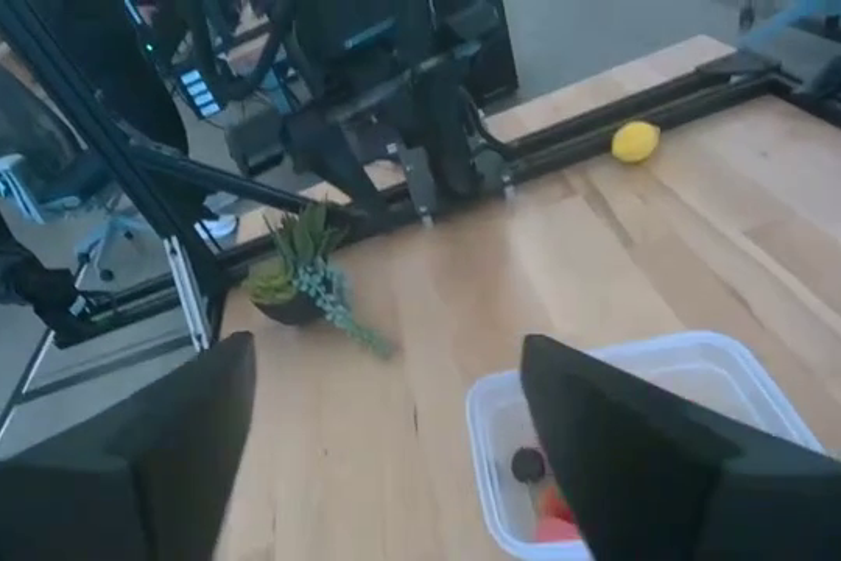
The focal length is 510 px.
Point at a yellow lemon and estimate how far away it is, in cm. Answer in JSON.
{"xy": [637, 137], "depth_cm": 58.0}
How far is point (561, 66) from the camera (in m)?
2.70
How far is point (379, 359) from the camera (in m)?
0.52
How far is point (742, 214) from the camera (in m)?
0.48
